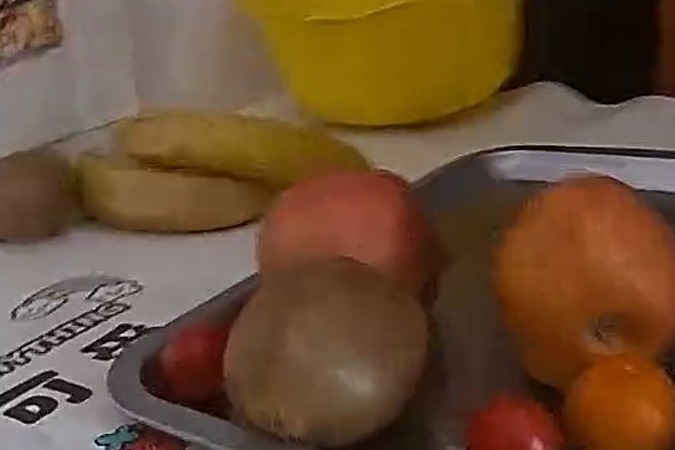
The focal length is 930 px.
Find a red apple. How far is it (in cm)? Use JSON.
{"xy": [347, 221], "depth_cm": 32.0}
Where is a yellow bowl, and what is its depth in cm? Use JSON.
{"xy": [390, 22], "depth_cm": 53.0}
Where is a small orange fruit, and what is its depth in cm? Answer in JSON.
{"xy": [623, 408], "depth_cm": 24.4}
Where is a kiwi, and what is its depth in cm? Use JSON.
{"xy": [328, 352], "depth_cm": 26.3}
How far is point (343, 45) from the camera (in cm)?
54.9
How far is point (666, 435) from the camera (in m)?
0.243
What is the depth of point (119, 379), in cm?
31.4
